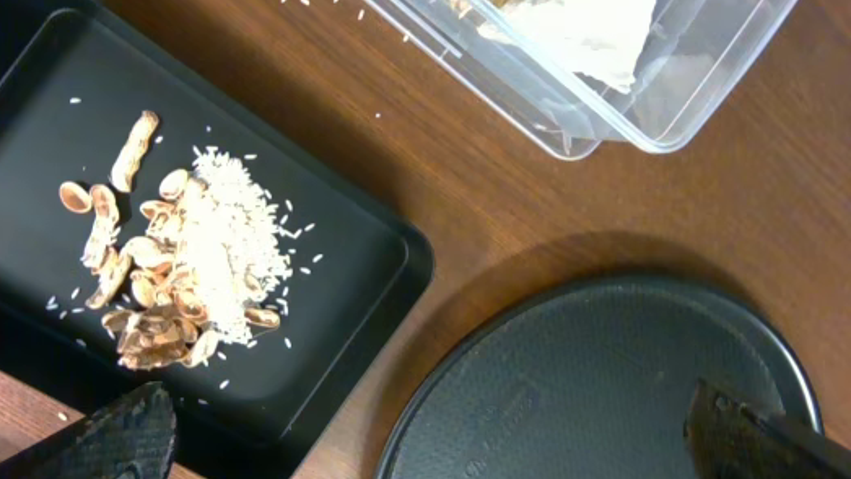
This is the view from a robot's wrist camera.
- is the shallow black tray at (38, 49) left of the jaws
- Yes
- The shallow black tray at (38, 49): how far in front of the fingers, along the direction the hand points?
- Approximately 23.6 cm.
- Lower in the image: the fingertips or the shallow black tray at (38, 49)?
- The fingertips.
